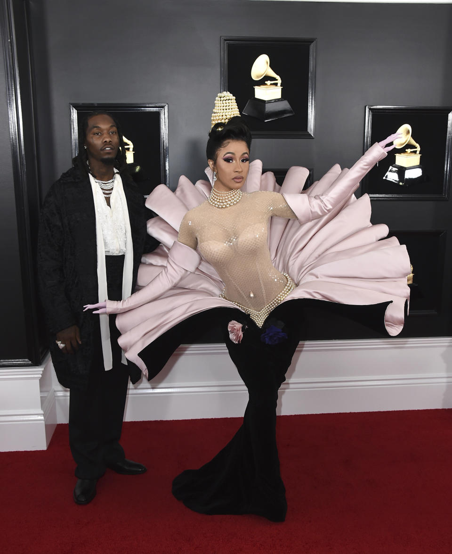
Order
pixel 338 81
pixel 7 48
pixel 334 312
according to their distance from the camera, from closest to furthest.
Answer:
pixel 334 312 → pixel 7 48 → pixel 338 81

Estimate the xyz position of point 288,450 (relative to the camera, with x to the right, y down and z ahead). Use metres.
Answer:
(0.36, 0.99, 2.85)

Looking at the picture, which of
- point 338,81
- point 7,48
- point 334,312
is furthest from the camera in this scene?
point 338,81

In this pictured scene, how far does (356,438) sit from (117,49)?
104 inches

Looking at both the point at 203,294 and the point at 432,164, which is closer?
the point at 203,294

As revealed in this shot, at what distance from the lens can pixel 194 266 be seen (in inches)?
89.5

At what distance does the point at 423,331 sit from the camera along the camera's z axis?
10.9ft

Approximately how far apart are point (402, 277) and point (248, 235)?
0.68m

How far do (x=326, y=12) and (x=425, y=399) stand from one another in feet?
8.23

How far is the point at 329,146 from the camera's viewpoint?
305 cm

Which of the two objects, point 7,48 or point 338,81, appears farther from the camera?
point 338,81

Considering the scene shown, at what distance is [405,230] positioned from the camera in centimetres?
317

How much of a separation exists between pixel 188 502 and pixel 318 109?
7.54ft

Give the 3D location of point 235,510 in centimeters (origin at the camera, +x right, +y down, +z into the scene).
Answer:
(4, 108, 231)

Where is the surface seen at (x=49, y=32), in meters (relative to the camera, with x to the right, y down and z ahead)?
(-0.98, -1.35, 2.77)

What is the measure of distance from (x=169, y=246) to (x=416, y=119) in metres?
1.79

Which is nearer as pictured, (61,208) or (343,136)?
(61,208)

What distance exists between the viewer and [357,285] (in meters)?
2.09

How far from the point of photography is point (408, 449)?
2857 millimetres

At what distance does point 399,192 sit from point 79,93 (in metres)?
2.02

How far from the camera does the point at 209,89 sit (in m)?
2.91

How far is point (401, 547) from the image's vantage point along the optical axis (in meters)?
2.12

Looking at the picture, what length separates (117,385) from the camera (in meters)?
2.58
